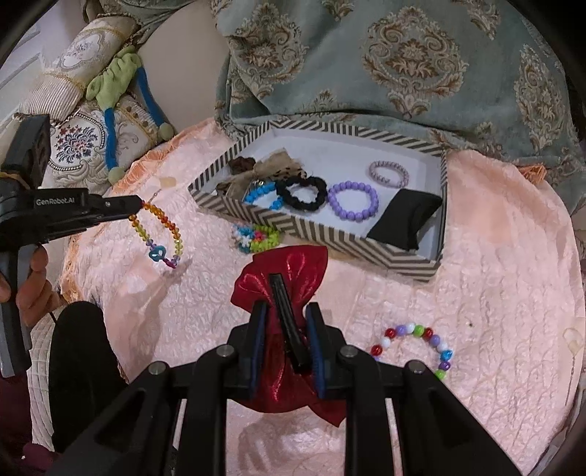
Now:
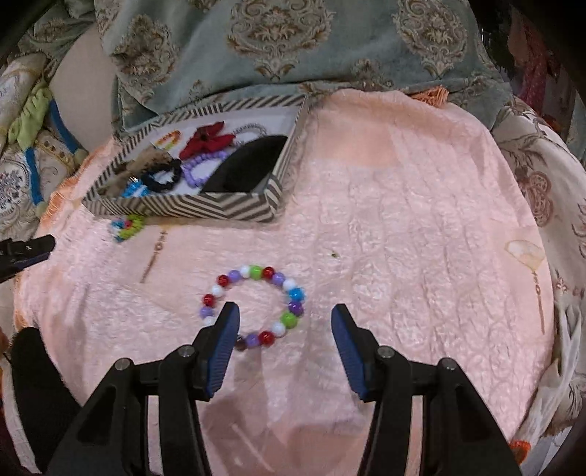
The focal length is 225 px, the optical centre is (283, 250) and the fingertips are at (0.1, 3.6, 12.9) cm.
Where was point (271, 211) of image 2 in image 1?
[433, 275]
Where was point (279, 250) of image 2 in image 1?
[433, 312]
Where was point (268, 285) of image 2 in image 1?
[424, 343]
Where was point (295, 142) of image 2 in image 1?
[446, 205]
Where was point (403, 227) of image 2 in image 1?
[512, 309]
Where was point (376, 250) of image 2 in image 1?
[496, 326]
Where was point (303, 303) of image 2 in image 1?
[448, 362]
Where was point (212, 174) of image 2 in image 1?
[371, 214]
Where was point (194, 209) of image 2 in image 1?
[358, 251]
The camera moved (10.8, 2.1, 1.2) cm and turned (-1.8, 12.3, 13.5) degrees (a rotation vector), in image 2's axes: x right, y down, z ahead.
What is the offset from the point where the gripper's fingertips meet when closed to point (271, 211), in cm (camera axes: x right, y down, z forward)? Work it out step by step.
In image 1: (433, 275)
Lens distortion: too large to triangulate
Depth ~ 18.2 cm
Right of the camera = (x - centre x) * depth / focal length = (271 - 283) * 18.2 / 225 = -1.0 cm
Down from the camera = (y - centre y) * depth / focal length = (211 - 250) * 18.2 / 225 = -3.2 cm
Offset = (right, down, depth) - fingertips = (-1.0, -3.2, 18.2) - (0.1, 3.6, 12.9) = (-1.1, -6.8, 5.3) cm
If I closed now, would that point be between the fingertips? no
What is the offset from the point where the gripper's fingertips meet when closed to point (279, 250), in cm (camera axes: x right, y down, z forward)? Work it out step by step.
In image 1: (433, 312)
Lens distortion: too large to triangulate
Depth ~ 17.6 cm
Right of the camera = (x - centre x) * depth / focal length = (279 - 283) * 17.6 / 225 = -0.3 cm
Down from the camera = (y - centre y) * depth / focal length = (250 - 250) * 17.6 / 225 = 0.0 cm
Offset = (right, down, depth) - fingertips = (-0.3, 0.0, 17.6) - (0.1, 3.6, 12.9) = (-0.4, -3.6, 4.7) cm
If I closed now, would that point be between the fingertips? no
